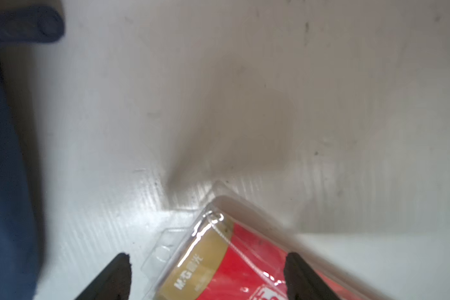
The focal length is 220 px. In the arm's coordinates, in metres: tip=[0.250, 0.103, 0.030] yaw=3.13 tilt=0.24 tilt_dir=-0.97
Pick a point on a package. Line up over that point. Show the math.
Package: pixel (219, 288)
Where the gripper would land: (209, 233)
Gap right in the image ≈ 0.005 m
Gap up in the image ≈ -0.032 m
Image right, in the arm's axes = (cos(yaw), sin(yaw)) = (cos(3.13), sin(3.13)) = (-1.000, 0.012)
Image up, in the arm's axes = (-sin(yaw), cos(yaw)) = (-0.012, -1.000)
Move = gap right · image right + gap up · image up = 0.005 · (-1.000, 0.012) + (-0.032) · (-0.012, -1.000) = (-0.005, 0.032) m
New position = tip + move = (0.250, 0.103) + (-0.005, 0.032) = (0.245, 0.135) m
Distance to move = √((-0.005)² + 0.032²) = 0.032 m
Lined up to begin with (within 0.02 m)? 0.032 ≥ 0.02, so no
